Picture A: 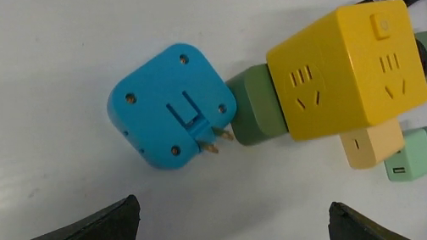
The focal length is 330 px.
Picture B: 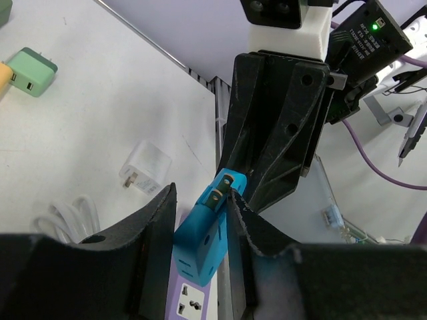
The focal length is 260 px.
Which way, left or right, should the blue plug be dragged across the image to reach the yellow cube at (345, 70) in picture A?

right

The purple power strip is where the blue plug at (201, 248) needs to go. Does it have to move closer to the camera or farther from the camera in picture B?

farther

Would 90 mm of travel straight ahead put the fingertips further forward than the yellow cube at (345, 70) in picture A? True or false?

true

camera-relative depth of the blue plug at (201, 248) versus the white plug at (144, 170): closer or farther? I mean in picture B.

closer

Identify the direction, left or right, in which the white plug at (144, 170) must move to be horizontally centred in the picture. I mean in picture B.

right

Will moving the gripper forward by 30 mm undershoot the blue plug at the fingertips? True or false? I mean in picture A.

true

